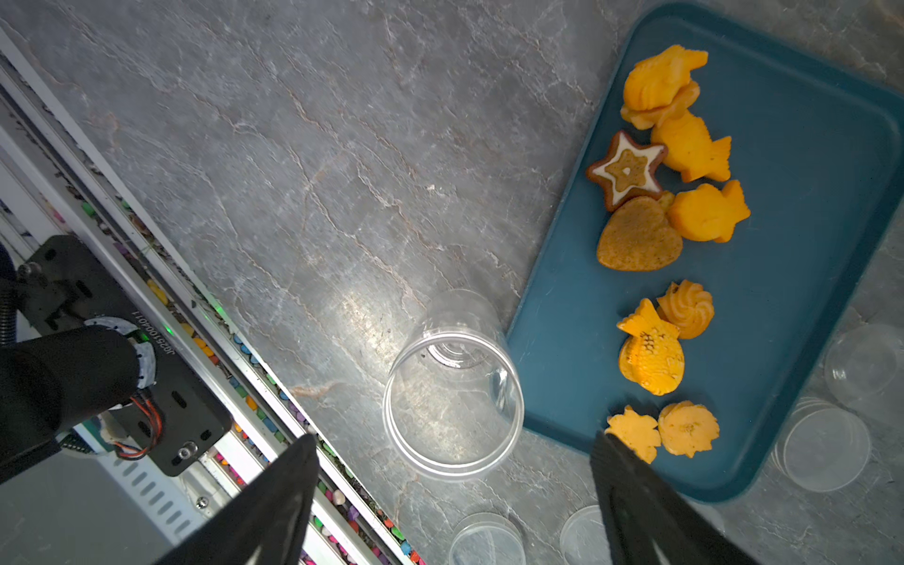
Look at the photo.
Operator: What left/right and up/down correction puts the teal tray at <811, 122> dead ahead of the jaws (cm)? Leave out the unit. Use signs: + is right and up.
Robot: (25.6, 7.7)
Operator: Forward distance along the approach axis, fingertips to the teal tray at <811, 122> (cm)? Leave out the unit.
Robot: 19.0
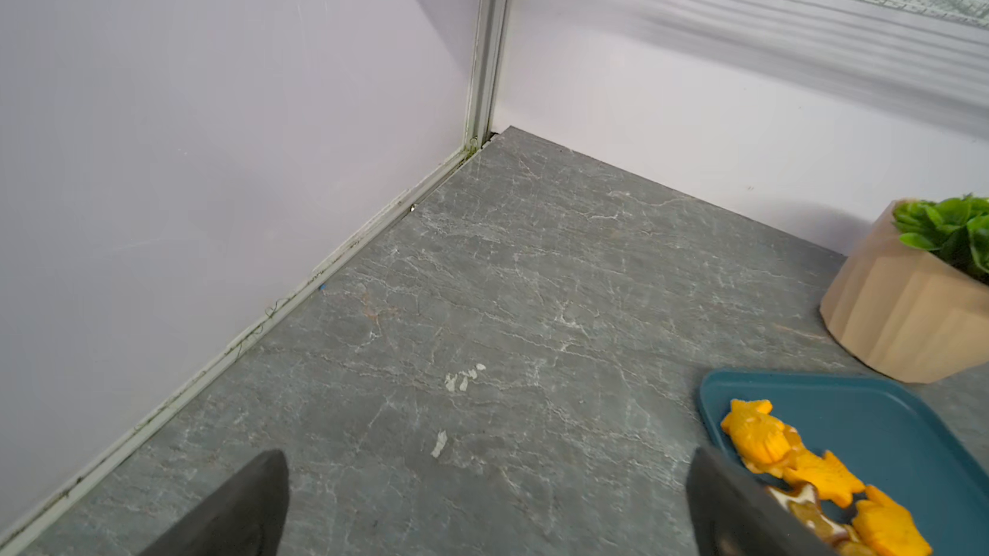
Operator: Forward distance along the approach axis, fingertips to the potted plant at <934, 299> (cm)? Leave out the unit.
Robot: 21.0
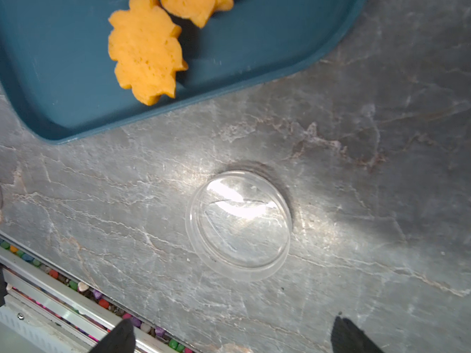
Operator: Forward distance along the approach axis, fingertips to the blue tray at <44, 36> (cm)? Leave out the unit.
Robot: 11.0
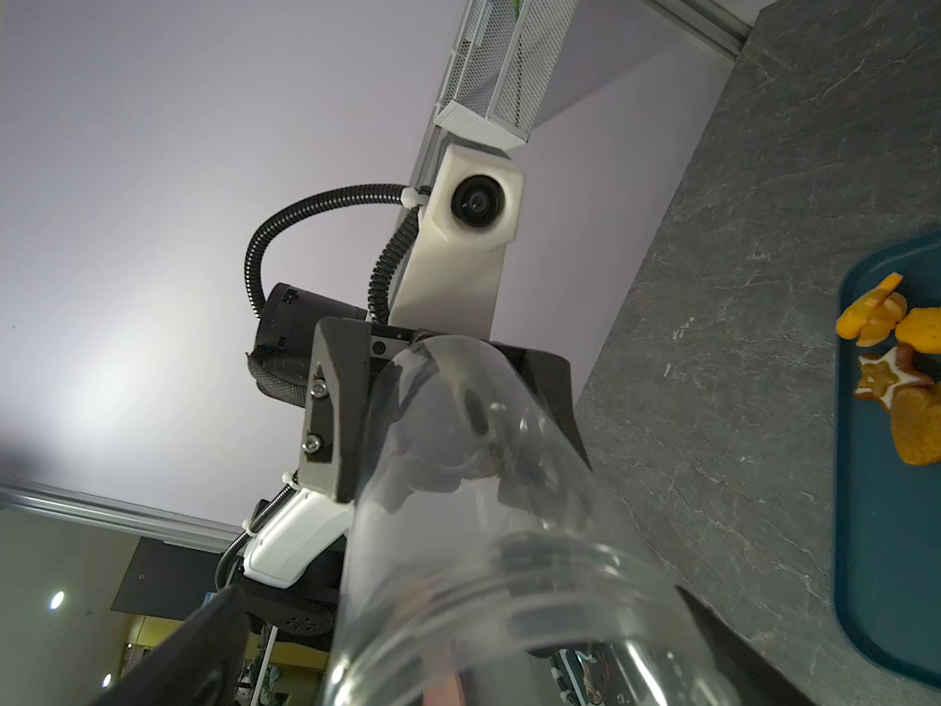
Operator: Forward distance along the approach axis, fingertips to the tray at <934, 613> (cm)? Leave out the unit.
Robot: 12.4
